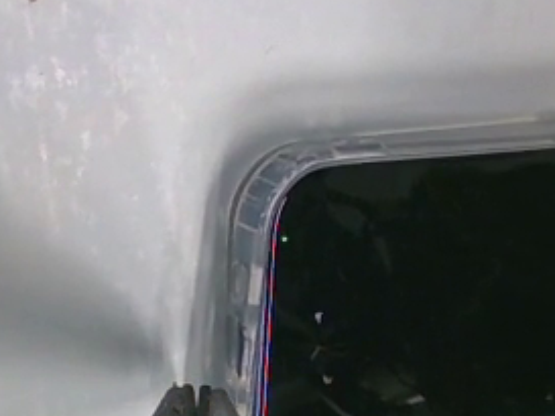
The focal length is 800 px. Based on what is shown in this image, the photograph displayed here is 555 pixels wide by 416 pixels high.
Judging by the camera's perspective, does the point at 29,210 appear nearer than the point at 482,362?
Yes

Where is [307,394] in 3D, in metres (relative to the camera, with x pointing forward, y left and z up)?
(0.150, -0.006, -0.036)

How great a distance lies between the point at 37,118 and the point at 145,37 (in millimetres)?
21

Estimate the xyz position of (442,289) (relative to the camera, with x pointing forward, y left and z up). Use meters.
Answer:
(0.161, -0.033, -0.017)

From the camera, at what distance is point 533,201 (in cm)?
16.9

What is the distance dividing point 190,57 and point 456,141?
5.9 cm

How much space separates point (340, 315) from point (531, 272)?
51 millimetres

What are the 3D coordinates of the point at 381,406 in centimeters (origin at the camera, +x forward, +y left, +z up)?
(16.2, -2.1, -4.1)

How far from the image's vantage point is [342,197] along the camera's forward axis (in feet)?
0.46

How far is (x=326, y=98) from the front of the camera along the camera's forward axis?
14.9 centimetres

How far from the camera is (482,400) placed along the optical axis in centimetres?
18.0

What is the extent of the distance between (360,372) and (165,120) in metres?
0.06

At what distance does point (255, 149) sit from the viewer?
0.473 ft

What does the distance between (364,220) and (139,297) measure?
43mm

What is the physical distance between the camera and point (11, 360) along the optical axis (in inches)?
5.16

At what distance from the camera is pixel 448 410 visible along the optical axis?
174 millimetres

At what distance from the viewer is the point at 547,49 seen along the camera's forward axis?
6.93 inches

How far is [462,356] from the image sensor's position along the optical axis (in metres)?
0.17

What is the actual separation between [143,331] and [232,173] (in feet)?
0.11
